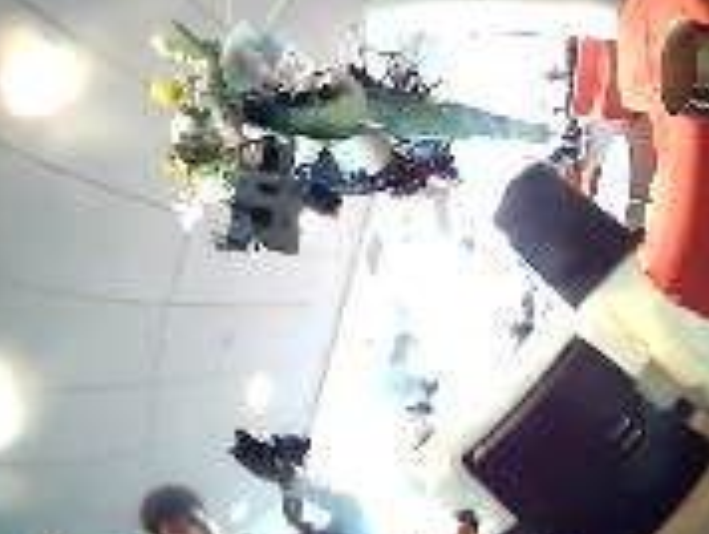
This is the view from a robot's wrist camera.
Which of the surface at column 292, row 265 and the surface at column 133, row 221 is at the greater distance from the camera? The surface at column 292, row 265.
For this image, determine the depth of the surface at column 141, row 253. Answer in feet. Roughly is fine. Approx. 5 ft.
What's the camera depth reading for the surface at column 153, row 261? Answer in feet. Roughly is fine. Approx. 6 ft.
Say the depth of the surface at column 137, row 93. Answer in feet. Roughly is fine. Approx. 4 ft.
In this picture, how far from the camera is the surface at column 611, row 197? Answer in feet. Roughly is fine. Approx. 5 ft.
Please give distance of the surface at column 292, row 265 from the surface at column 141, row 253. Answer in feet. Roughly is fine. Approx. 5 ft.
